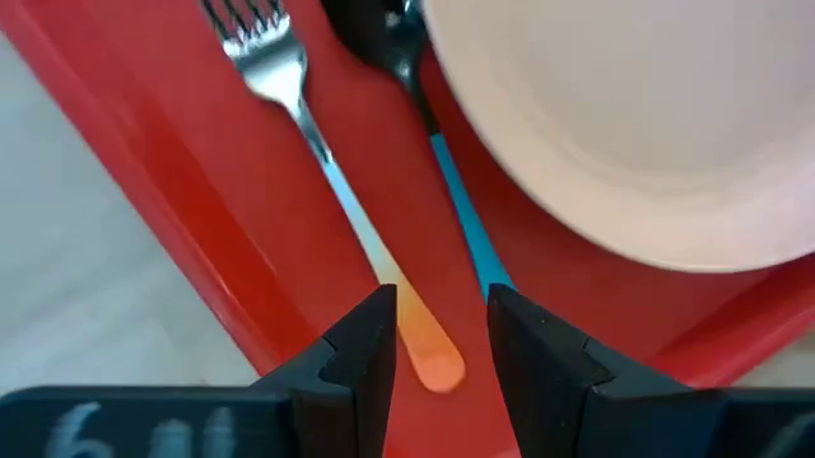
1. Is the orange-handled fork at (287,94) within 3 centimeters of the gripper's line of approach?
no
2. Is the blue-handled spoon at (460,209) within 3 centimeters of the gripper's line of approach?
yes
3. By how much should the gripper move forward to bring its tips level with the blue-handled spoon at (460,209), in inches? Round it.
around 3 inches
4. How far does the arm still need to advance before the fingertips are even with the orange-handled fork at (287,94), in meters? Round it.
around 0.07 meters
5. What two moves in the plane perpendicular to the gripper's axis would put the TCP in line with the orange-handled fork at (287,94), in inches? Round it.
2 inches left and 2 inches up
